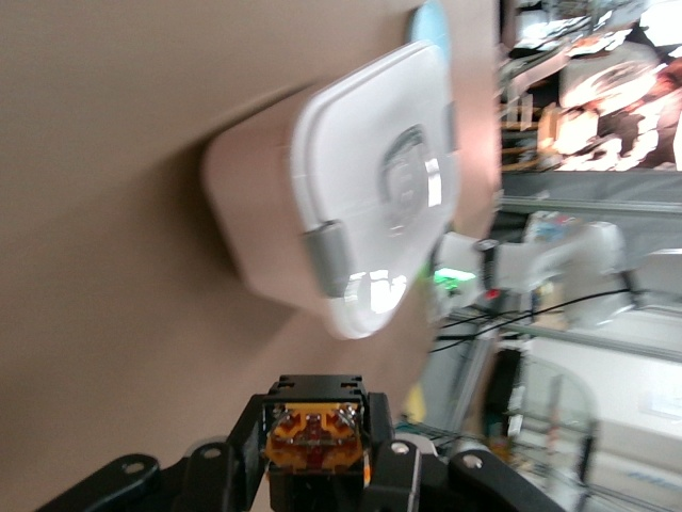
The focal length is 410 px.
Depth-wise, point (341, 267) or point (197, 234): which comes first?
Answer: point (341, 267)
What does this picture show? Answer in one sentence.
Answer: It shows a robot gripper's view of a white lidded container on a tan tabletop, with equipment and cables in the background.
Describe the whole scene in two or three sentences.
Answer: A white container with a shiny lid and grey clips sits on a plain tan surface, with a black gripper reaching in from the bottom of the view. Behind it is a cluttered workspace with white robotic equipment, a green light and black cables. The view is tilted and somewhat blurry.
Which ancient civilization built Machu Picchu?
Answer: Machu Picchu was built by the Inca civilization in the 15th century.
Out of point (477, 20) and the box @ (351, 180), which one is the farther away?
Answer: point (477, 20)
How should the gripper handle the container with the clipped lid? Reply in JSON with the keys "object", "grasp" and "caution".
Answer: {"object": "white lidded container with grey clips", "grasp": "hold it by the sides of its body with a steady, moderate grip", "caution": "avoid lifting it by the lid or pulling on the clips, in case they come open"}
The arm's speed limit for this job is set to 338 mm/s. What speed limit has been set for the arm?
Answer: The arm's speed limit is 338 mm/s.
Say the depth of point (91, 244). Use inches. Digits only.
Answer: 12.9
